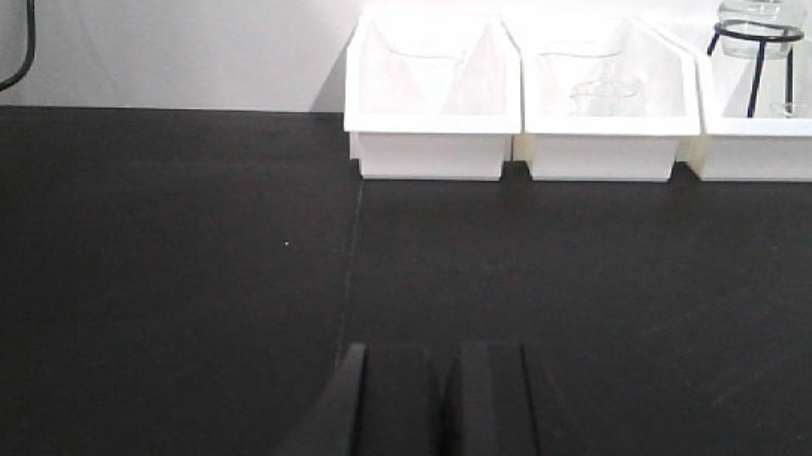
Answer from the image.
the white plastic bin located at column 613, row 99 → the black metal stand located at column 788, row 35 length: 16 centimetres
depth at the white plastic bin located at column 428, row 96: 81 centimetres
